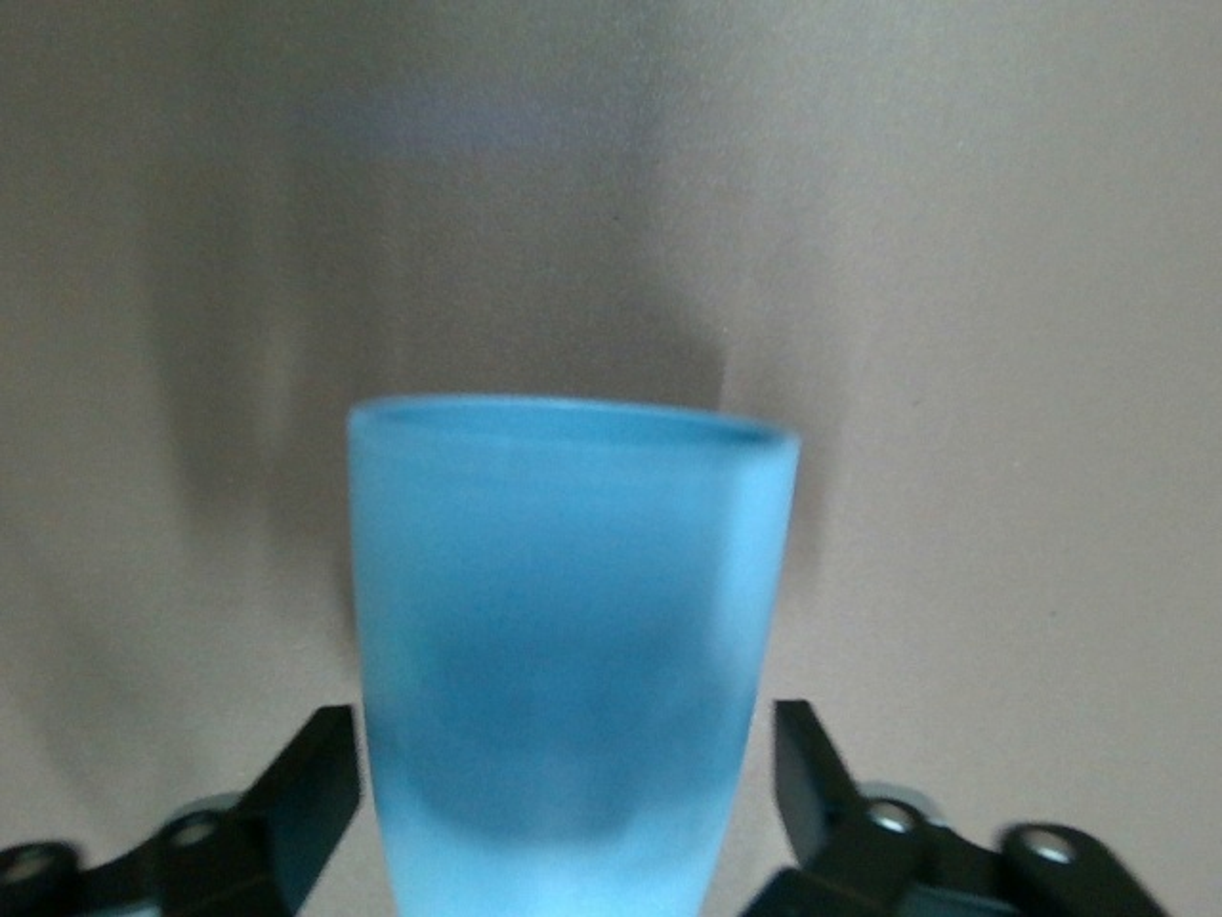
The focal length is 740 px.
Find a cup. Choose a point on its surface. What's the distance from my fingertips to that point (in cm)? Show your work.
Where the fingertips would meet: at (567, 730), depth ≈ 16.4 cm
Cup: at (566, 562), depth ≈ 10.8 cm
Forward = object depth - fingertip depth = 10.8 - 16.4 = -5.6 cm
Right of the fingertips ≈ 0.4 cm
Down from the fingertips ≈ -4.5 cm
Distance = √(forward² + right² + down²) = √((-5.6)² + 0.4² + (-4.5)²) = 7.2 cm
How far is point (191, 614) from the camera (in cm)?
16.5
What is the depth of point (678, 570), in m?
0.11
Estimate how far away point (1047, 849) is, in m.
0.10
